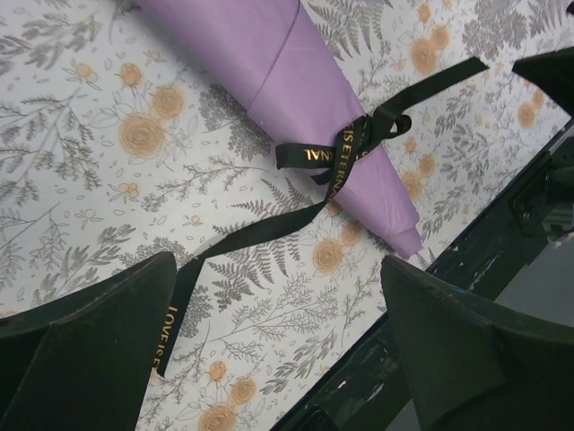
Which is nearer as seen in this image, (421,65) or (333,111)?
(333,111)

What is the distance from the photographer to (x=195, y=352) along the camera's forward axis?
35.8 centimetres

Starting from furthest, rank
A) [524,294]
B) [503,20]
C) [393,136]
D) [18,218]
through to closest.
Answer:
[524,294] > [503,20] > [393,136] > [18,218]

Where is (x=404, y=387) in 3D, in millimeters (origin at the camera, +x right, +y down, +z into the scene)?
(168, 228, 472)

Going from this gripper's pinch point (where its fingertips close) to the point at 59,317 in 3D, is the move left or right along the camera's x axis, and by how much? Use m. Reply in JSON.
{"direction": "left", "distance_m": 0.048}

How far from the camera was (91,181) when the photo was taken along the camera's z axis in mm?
313

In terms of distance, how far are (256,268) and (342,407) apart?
0.705 feet

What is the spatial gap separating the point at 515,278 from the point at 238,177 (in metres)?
0.48

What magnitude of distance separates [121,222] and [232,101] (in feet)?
0.53

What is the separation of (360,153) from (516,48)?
14.76 inches

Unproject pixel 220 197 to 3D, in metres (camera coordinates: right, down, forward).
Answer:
(-0.061, -0.021, 0.359)

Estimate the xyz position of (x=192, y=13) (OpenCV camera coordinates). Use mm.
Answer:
(-72, -168, 285)

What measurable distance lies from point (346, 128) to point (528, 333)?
30.6 centimetres

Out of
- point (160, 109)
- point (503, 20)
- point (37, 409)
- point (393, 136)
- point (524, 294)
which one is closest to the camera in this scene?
point (37, 409)

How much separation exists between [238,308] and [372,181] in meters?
0.20

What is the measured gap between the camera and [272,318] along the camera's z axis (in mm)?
389

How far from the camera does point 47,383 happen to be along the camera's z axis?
69mm

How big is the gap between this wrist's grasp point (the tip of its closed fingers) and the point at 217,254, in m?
0.22

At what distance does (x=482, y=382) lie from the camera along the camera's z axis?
75mm

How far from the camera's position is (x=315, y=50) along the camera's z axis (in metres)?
0.34

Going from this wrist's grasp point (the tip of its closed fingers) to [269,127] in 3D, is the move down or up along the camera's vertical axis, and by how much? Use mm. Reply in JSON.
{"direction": "up", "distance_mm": 104}

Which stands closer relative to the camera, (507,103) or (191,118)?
(191,118)

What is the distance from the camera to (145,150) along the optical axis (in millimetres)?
329

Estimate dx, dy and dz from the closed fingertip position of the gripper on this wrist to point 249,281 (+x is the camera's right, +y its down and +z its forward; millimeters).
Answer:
(-31, 49, 227)

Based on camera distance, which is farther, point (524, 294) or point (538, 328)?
point (524, 294)

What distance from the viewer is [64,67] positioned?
0.982ft

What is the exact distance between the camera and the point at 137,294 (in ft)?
0.36
